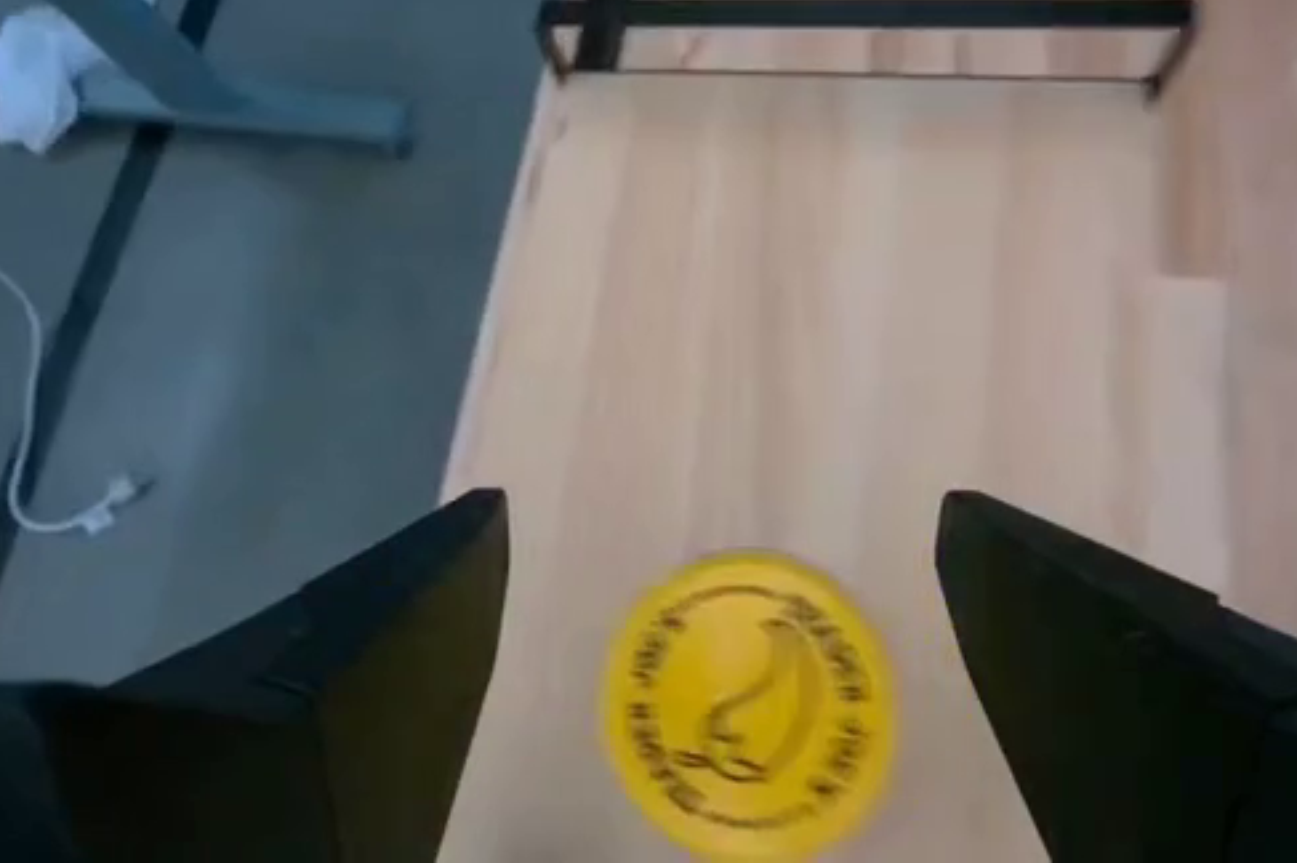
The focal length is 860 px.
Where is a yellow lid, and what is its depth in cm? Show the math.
Position in the image: (747, 699)
Edge pixels: (605, 707), (896, 707)
Apparent size = 896 − 605 = 291 px
Real size ≈ 4.6 cm
Distance = focal length × real size ÷ apparent size = 860 × 4.6 ÷ 291 = 13.6 cm
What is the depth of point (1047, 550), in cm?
8.7
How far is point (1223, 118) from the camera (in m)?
0.423
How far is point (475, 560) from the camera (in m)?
0.088
